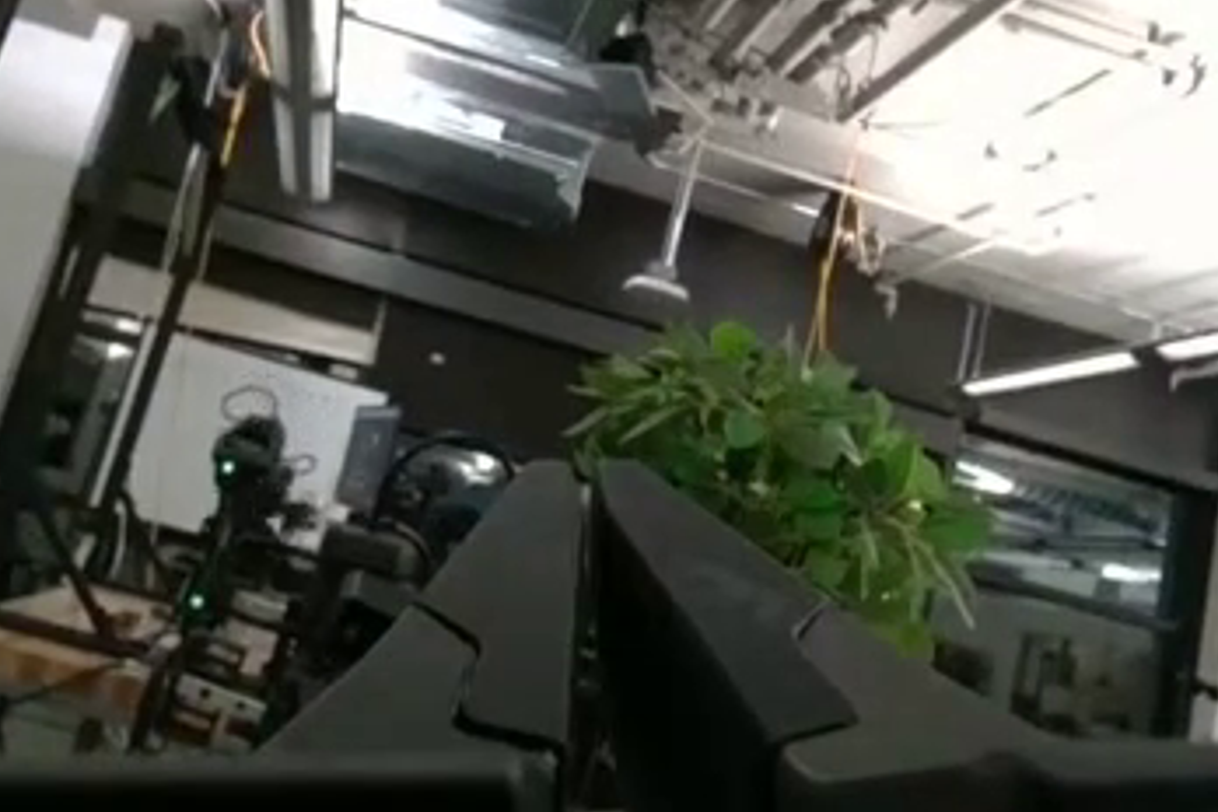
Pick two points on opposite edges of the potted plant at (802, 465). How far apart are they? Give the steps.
Actual span ≈ 21.4 cm
Endpoints: (614, 358), (967, 559)
Span in pixels = √((967 − 614)² + (559 − 358)²) = 406 px
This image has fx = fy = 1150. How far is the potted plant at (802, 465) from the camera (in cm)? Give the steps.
Depth = focal length × actual span ÷ span in pixels = 1150 × 21.4 ÷ 406 = 60.6 cm
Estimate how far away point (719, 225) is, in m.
5.086
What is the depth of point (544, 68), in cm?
389.3
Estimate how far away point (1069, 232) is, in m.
4.283
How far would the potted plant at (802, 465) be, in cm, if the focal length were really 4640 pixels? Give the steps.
Depth = focal length × actual span ÷ span in pixels = 4640 × 21.4 ÷ 406 = 244.6 cm
